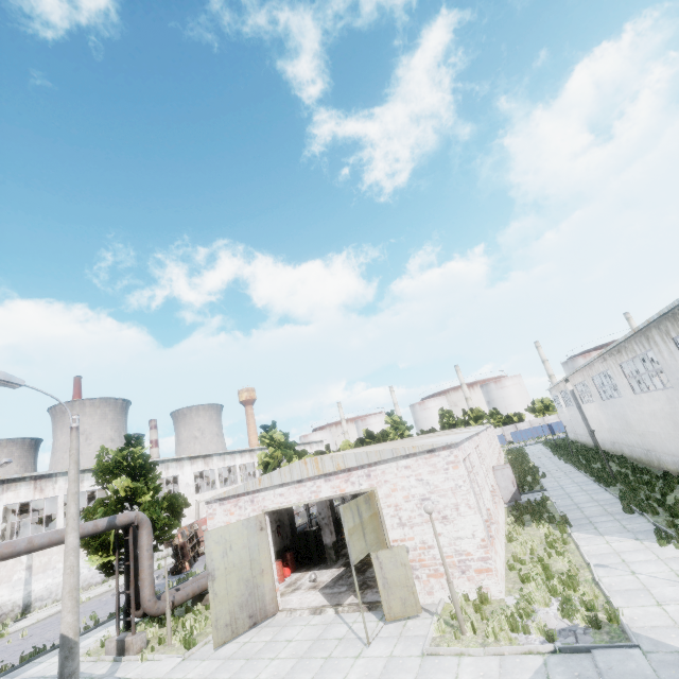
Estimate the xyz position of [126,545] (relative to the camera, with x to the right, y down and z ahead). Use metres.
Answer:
(-10.01, 9.71, 15.97)

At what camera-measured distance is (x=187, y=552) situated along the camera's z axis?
2688cm

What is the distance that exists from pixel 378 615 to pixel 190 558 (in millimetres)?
21256

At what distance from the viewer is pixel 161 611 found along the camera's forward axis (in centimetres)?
1523

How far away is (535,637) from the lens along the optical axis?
879 centimetres

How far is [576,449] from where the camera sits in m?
40.7

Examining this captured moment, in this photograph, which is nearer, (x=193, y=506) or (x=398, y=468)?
(x=398, y=468)

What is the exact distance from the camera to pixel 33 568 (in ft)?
86.2

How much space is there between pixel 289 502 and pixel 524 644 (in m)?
9.51

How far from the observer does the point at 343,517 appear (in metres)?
11.3

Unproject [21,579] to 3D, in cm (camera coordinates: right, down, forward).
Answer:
(-2387, 1805, 2550)

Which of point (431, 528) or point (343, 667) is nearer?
point (343, 667)

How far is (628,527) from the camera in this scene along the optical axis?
46.9ft

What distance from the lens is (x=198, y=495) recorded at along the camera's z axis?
4144 cm

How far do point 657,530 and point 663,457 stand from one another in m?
10.9

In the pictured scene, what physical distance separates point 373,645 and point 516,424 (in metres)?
77.5

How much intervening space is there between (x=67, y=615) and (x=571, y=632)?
14.0 m

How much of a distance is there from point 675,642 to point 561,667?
100 inches

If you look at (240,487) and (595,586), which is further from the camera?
(240,487)

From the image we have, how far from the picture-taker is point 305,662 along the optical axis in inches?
404

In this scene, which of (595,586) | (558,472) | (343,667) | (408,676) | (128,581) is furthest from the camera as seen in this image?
(558,472)

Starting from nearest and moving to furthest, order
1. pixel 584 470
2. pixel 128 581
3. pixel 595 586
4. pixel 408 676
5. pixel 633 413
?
1. pixel 408 676
2. pixel 595 586
3. pixel 128 581
4. pixel 633 413
5. pixel 584 470

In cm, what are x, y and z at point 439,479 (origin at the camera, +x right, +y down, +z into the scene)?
(374, 521, 1268)
